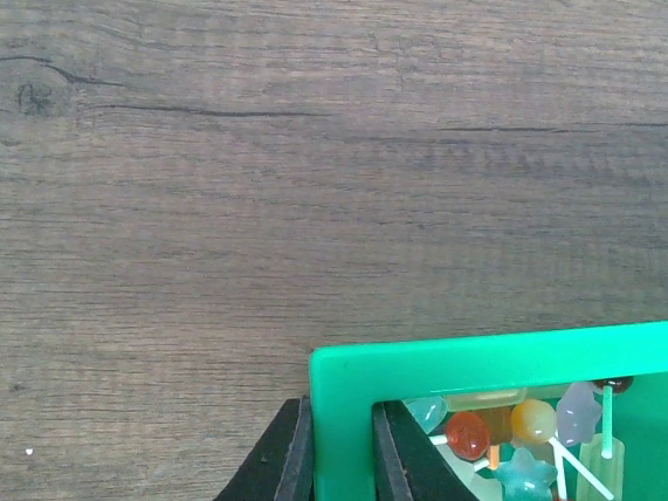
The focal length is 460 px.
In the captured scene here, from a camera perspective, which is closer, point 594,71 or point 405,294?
point 405,294

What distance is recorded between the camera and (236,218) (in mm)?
163

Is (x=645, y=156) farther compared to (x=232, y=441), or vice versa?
(x=645, y=156)

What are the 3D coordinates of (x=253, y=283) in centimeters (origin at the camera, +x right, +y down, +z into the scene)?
(-2.8, 1.2, 15.9)

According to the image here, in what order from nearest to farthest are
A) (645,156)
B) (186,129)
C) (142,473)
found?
(142,473), (186,129), (645,156)

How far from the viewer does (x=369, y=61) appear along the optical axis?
0.598 ft

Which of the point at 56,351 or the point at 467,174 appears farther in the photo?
the point at 467,174

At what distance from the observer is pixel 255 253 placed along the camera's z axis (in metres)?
0.16

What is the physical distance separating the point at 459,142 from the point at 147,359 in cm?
13.9

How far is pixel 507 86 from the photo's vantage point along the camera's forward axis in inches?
7.41

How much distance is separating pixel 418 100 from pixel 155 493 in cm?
16.8

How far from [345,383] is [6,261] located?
13.3 centimetres

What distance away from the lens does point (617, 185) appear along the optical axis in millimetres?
186

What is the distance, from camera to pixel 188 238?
160mm

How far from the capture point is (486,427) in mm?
146

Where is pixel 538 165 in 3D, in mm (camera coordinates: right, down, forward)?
(82, -34, 183)

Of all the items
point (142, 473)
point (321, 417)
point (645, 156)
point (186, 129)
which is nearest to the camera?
point (321, 417)

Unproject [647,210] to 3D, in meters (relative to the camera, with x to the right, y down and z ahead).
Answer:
(0.129, -0.017, 0.185)

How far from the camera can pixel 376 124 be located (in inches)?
6.97

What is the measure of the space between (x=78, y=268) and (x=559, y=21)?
8.54 inches

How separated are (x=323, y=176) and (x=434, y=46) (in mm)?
74

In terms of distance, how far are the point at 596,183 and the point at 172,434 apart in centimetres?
18.5

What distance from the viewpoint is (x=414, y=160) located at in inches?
6.94
